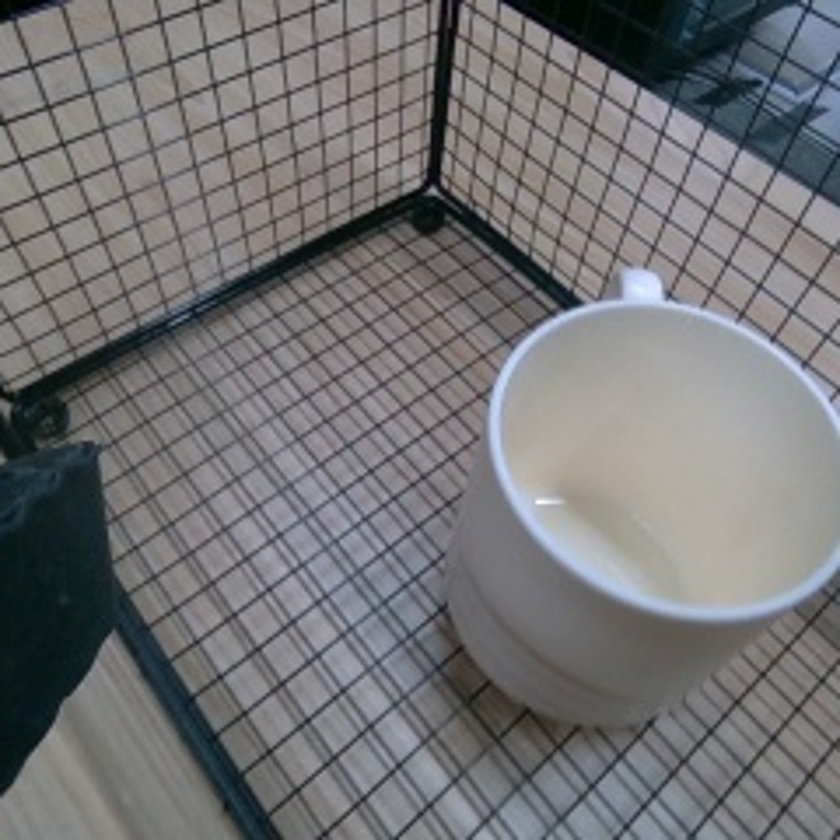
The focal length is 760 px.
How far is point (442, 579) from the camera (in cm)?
24.3
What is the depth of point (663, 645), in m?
0.153
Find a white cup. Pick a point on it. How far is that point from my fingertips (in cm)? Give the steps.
Where the fingertips would meet: at (471, 478), depth ≈ 11.2 cm
White cup: at (649, 509), depth ≈ 23.9 cm
Ahead = object depth − fingertip depth = 23.9 − 11.2 = 12.7 cm
Right of the fingertips ≈ 6.6 cm
Down from the fingertips ≈ 1.9 cm
Straight-line distance = √(ahead² + right² + down²) = √(12.7² + 6.6² + 1.9²) = 14.4 cm
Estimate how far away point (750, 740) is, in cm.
21.9
